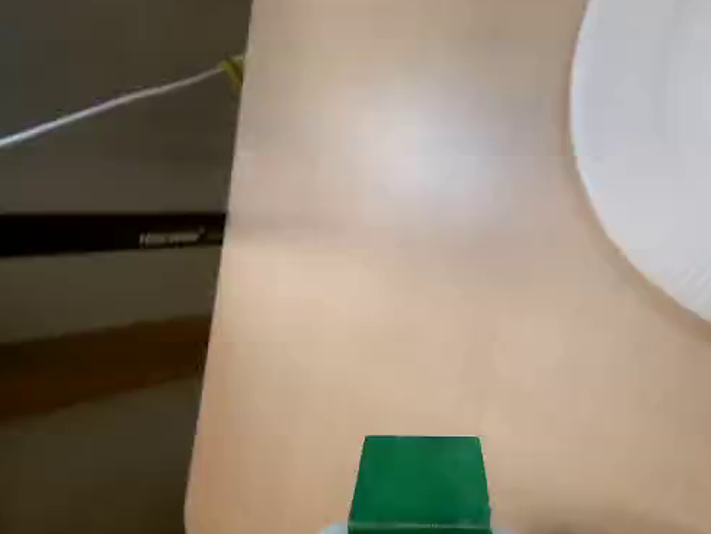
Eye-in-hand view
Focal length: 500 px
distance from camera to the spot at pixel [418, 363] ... 256 mm.
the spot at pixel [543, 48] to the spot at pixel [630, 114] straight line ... 43 mm.
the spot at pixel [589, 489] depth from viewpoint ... 210 mm.
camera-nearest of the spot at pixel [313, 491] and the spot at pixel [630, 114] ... The spot at pixel [630, 114].
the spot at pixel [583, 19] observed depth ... 201 mm.
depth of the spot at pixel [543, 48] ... 210 mm.
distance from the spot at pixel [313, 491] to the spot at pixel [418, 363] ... 126 mm.
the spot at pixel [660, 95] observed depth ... 188 mm.
